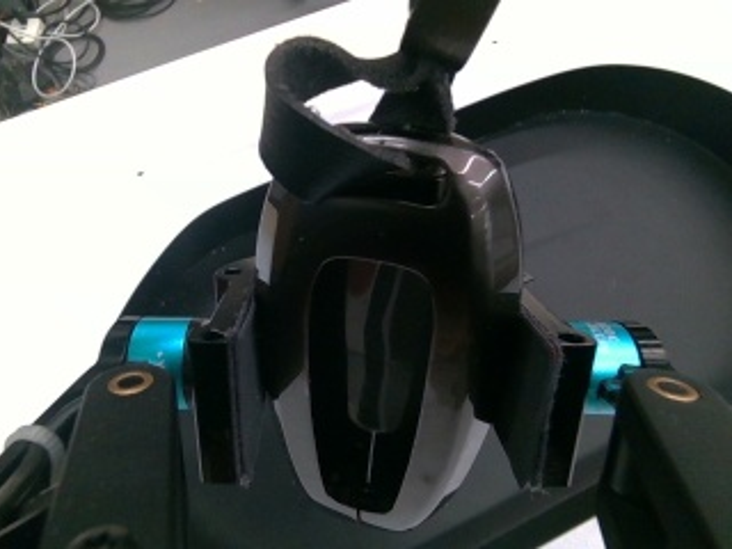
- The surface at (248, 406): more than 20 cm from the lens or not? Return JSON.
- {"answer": false}
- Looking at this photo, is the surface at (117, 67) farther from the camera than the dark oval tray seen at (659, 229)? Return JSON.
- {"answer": true}
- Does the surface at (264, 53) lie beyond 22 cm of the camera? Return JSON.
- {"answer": true}
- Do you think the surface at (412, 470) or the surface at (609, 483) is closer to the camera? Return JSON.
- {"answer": "surface at (609, 483)"}
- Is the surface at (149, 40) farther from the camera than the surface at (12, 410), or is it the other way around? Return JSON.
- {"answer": "surface at (149, 40)"}
